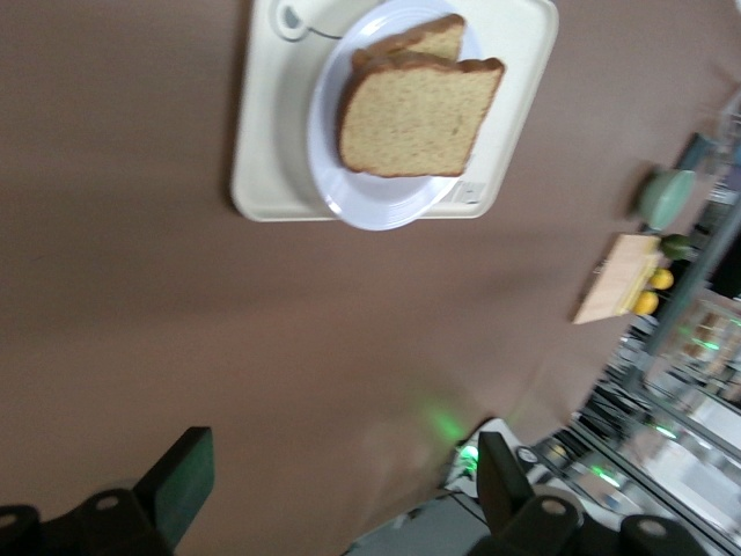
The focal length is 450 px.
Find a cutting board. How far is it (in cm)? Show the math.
Position in the image: (621, 277)
Edges: (592, 321), (645, 235)
Apparent span = √((645 - 592)² + (321 - 235)²) = 101 px
Physical span ≈ 24.2 cm
Distance from the camera = focal length × physical span / apparent span = 450 × 24.2 / 101 = 107.8 cm
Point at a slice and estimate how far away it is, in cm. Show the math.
Position in the image: (412, 109)
Edges: (415, 175), (424, 55)
Apparent span = √((424 - 415)² + (175 - 55)²) = 120 px
Physical span ≈ 11.2 cm
Distance from the camera = focal length × physical span / apparent span = 450 × 11.2 / 120 = 42.0 cm
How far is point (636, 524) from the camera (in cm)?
9.8
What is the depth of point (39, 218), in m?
0.322
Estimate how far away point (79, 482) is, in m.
0.452
